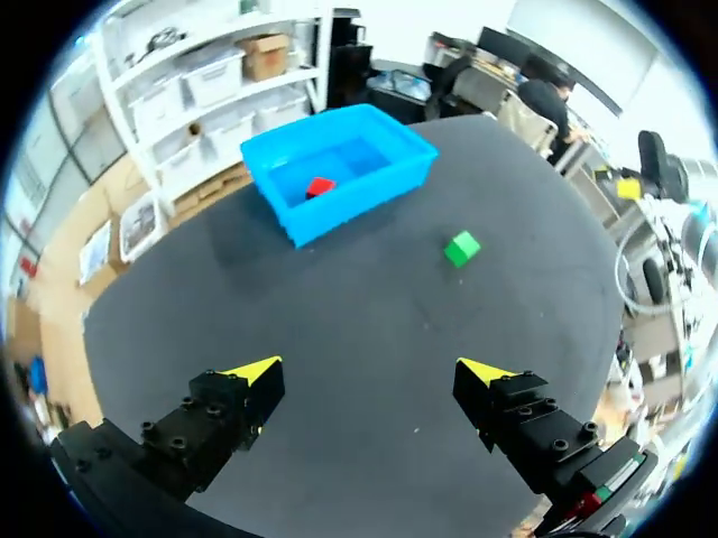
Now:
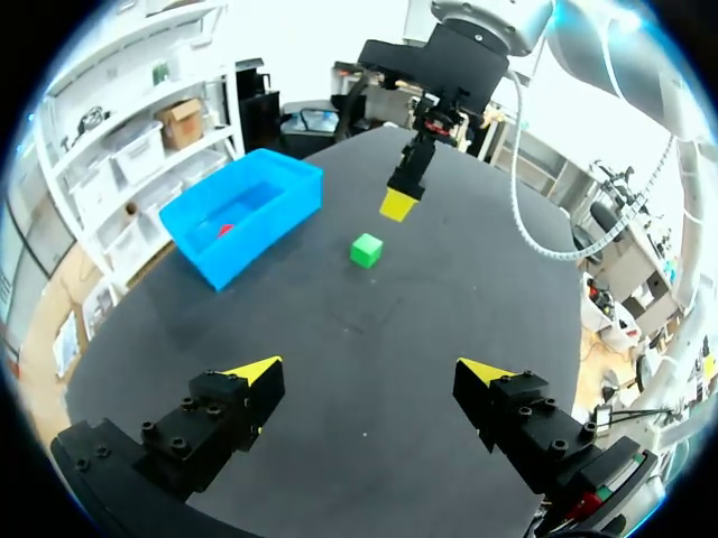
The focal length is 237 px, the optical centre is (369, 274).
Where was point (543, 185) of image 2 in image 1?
[606, 218]
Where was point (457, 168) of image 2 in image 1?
[547, 184]
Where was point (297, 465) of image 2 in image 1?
[340, 448]
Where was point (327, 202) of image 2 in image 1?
[428, 182]
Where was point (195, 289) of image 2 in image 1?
[268, 239]
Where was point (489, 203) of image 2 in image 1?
[569, 232]
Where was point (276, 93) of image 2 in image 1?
[369, 47]
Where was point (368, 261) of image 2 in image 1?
[461, 260]
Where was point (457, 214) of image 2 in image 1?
[542, 235]
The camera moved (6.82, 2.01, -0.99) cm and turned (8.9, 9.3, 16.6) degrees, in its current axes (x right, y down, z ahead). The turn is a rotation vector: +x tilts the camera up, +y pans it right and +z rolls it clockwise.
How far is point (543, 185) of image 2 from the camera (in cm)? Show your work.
Same point in image 1: (606, 218)
Lens distortion: too large to triangulate
Depth ≈ 209.0 cm
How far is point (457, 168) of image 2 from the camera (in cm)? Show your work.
Same point in image 1: (547, 184)
Lens distortion: too large to triangulate
Depth ≈ 56.1 cm
